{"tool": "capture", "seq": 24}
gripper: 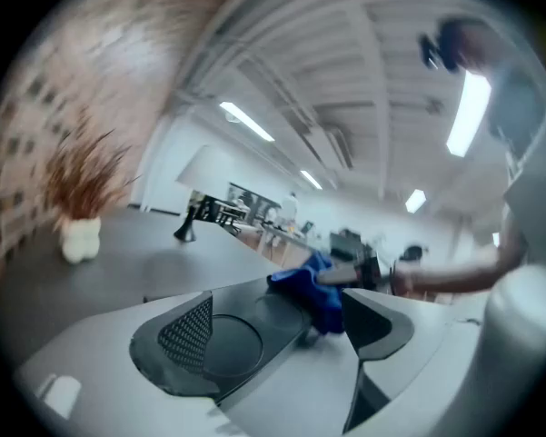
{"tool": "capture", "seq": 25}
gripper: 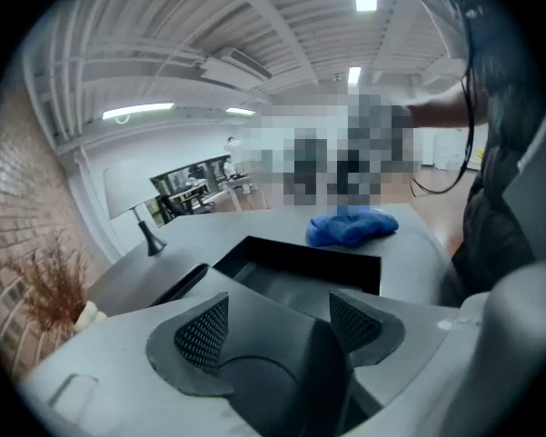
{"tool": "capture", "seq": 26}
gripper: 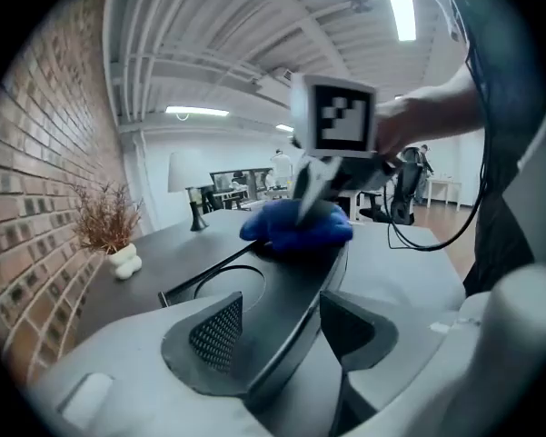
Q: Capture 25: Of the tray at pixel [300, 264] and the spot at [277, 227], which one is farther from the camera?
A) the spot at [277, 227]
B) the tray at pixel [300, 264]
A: A
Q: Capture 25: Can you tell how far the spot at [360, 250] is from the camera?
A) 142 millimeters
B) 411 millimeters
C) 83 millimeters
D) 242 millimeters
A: D
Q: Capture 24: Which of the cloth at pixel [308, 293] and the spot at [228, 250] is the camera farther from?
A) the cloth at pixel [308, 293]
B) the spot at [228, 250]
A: B
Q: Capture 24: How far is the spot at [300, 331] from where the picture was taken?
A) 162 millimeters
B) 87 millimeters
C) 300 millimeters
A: A
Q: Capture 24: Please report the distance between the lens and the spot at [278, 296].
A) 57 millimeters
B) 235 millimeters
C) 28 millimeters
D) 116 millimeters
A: B
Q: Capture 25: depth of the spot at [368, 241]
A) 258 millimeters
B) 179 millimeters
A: A
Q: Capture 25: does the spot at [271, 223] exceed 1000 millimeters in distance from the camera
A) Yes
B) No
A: B
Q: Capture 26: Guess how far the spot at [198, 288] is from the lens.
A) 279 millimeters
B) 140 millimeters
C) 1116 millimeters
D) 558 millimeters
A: B
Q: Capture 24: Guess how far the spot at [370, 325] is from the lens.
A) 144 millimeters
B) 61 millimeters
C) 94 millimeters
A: B
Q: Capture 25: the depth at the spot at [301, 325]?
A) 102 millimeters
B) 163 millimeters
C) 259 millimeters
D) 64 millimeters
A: A
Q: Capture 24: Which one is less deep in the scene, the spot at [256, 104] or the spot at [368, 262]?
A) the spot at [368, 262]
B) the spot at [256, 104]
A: A
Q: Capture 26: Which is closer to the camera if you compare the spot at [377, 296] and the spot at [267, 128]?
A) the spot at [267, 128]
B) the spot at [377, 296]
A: B
